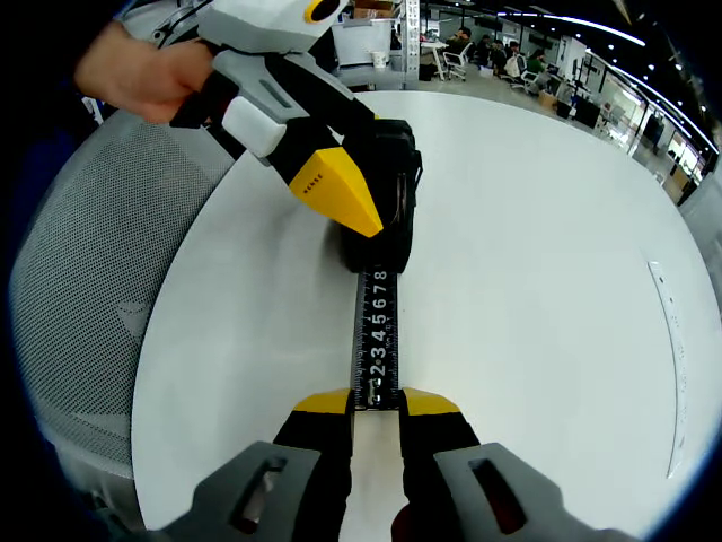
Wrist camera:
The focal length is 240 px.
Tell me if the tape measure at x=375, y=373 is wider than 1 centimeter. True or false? True
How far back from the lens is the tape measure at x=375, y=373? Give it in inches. 4.6 inches
